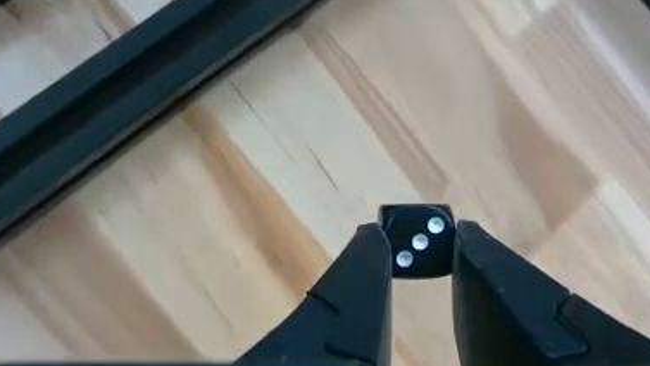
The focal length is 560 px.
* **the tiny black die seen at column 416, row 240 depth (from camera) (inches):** 4.1
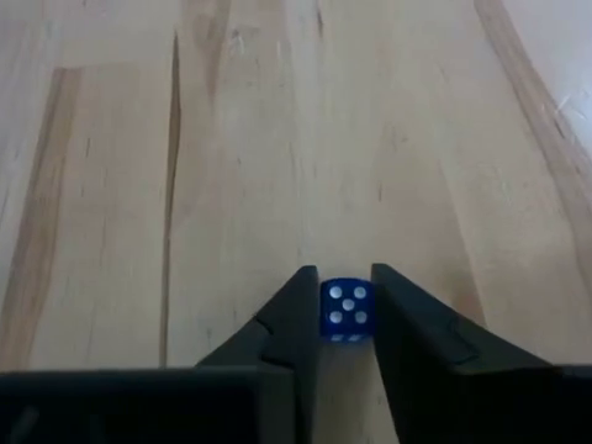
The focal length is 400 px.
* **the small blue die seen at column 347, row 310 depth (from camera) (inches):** 3.8
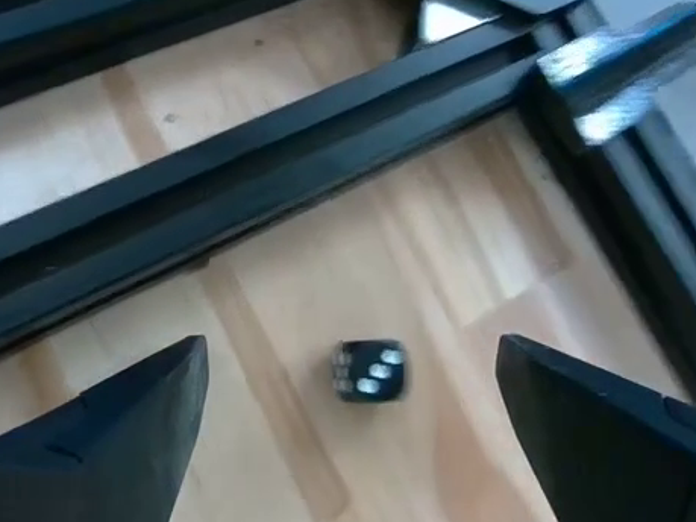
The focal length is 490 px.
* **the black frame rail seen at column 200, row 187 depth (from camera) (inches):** 4.1
